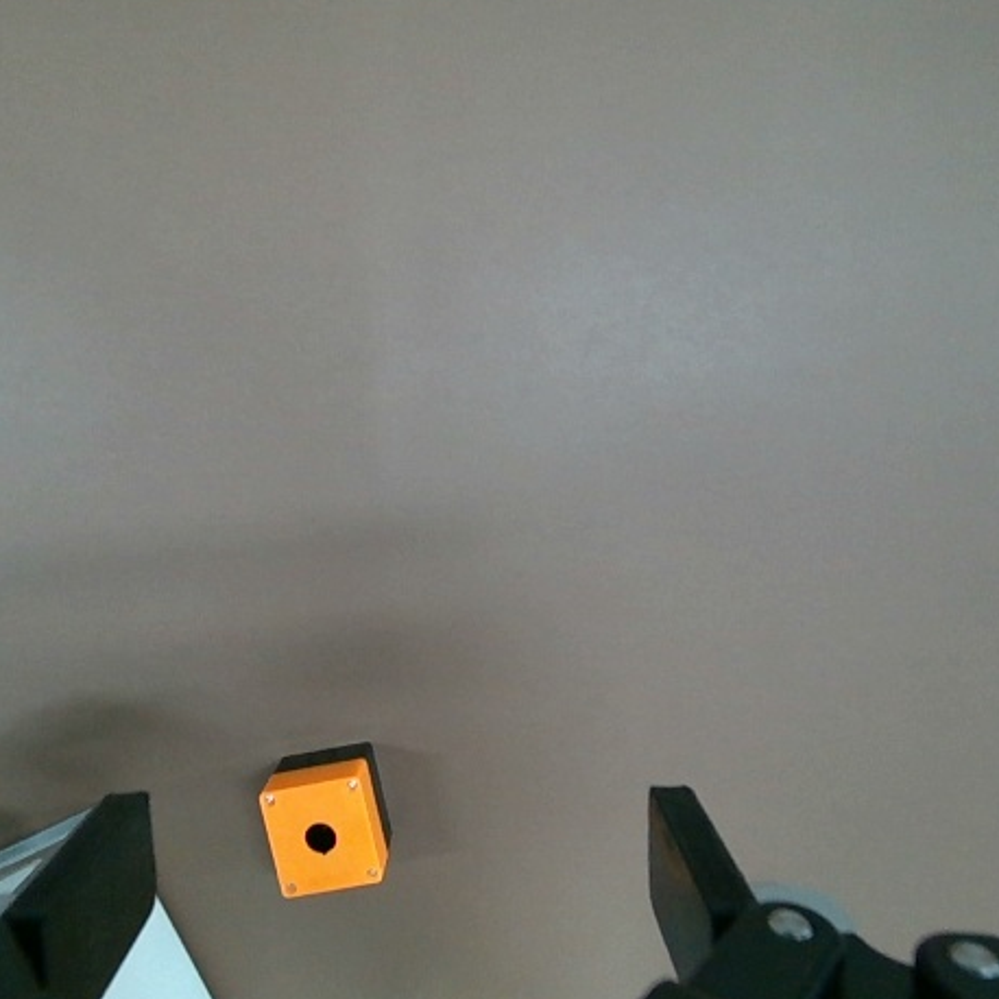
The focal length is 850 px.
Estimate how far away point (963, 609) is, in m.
0.601
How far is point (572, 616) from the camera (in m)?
0.617
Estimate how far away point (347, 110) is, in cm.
58.5
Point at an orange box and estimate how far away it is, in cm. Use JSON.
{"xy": [323, 797], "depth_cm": 58.2}
